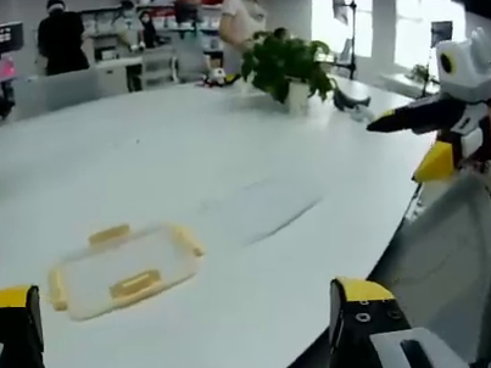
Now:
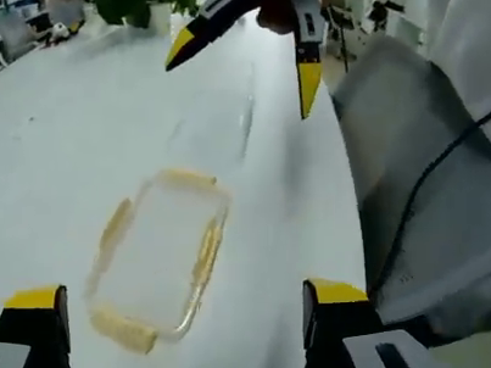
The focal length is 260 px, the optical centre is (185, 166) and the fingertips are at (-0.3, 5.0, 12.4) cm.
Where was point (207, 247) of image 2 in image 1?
[135, 284]
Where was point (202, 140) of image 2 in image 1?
[230, 218]
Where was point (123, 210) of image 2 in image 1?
[119, 231]
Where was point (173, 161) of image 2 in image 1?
[191, 221]
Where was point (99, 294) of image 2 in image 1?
[65, 266]
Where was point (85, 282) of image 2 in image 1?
[63, 257]
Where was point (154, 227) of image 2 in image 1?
[130, 255]
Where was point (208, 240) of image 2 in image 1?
[141, 280]
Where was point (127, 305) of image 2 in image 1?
[71, 282]
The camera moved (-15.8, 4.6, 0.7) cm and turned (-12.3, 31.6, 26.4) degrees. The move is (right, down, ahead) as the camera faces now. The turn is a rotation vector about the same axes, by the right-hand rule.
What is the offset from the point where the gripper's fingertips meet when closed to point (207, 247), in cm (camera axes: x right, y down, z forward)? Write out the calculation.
In image 1: (135, 284)
Lens distortion: significant, but it mostly cancels in the depth
Without the rotation = (135, 284) rotated by (12.3, -31.6, -26.4) degrees = (30, 287)
Shift in x = 30 - 207 = -177 px
Pixels from centre = 30 - 185 = -155 px
Depth = (focal length · move right - pixels from centre · move ahead) / shift = (260 · (-15.8) - (-155) · 0.7) / (-177) = (-4108 - (-108.5)) / (-177) = -3999.5 / (-177) = 22.6 cm
Right of the camera ≈ 2.0 cm
Down from the camera ≈ 7.3 cm
Offset = (right, down, depth) - fingertips = (2.0, 7.3, 22.6) - (-0.3, 5.0, 12.4) = (2.3, 2.3, 10.2) cm
Is that point where the fingertips would close? no
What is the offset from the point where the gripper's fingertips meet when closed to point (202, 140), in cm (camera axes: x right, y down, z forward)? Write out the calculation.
In image 1: (230, 218)
Lens distortion: small
Without the rotation = (230, 218) rotated by (12.3, -31.6, -26.4) degrees = (93, 171)
Shift in x = 93 - 202 = -109 px
Pixels from centre = 93 - 185 = -92 px
Depth = (focal length · move right - pixels from centre · move ahead) / shift = (260 · (-15.8) - (-92) · 0.7) / (-109) = (-4108 - (-64.4)) / (-109) = -4043.6 / (-109) = 37.1 cm
Right of the camera = (x - centre x) · depth / focal length = (202 - 185) · 37.1 / 260 = 2.4 cm
Down from the camera = (y - centre y) · depth / focal length = (140 - 166) · 37.1 / 260 = -3.7 cm
Offset = (right, down, depth) - fingertips = (2.4, -3.7, 37.1) - (-0.3, 5.0, 12.4) = (2.7, -8.7, 24.7) cm
Is that point where the fingertips would close? no
